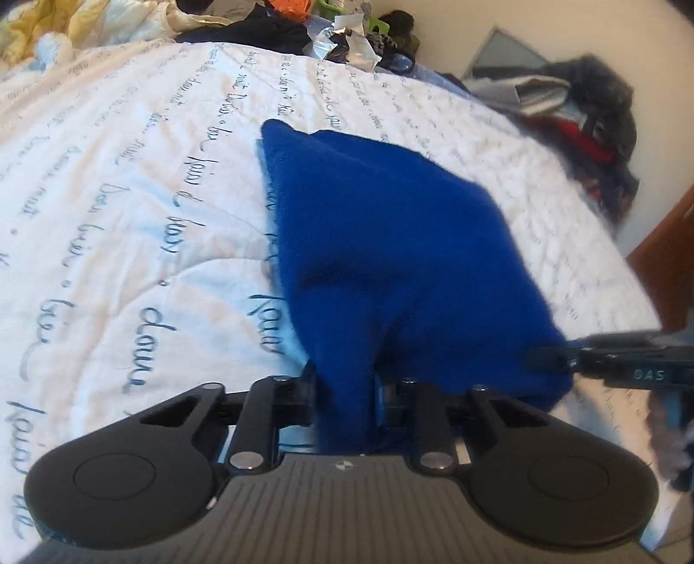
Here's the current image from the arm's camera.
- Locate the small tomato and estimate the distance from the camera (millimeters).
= not in the image
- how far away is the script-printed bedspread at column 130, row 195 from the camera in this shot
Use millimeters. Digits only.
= 185
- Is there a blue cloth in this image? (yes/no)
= yes
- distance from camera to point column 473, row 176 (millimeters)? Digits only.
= 402
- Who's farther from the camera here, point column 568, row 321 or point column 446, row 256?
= point column 568, row 321
